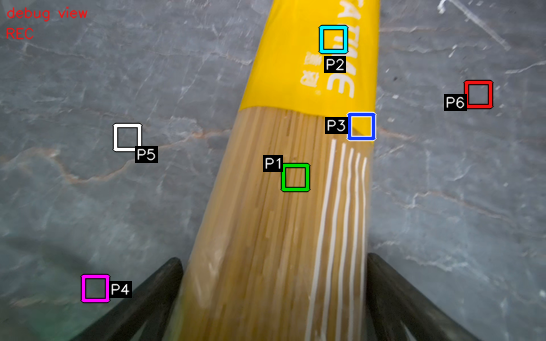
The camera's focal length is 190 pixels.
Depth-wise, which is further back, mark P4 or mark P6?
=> Mark P6.
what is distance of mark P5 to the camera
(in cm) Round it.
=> 13 centimetres.
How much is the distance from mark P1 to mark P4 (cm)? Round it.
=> 11 centimetres.
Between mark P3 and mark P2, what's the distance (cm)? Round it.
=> 5 centimetres.
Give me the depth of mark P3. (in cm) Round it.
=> 10 centimetres.
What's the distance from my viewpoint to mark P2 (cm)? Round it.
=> 11 centimetres.
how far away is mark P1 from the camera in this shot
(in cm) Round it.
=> 8 centimetres.
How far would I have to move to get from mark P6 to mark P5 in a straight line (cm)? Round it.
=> 24 centimetres.
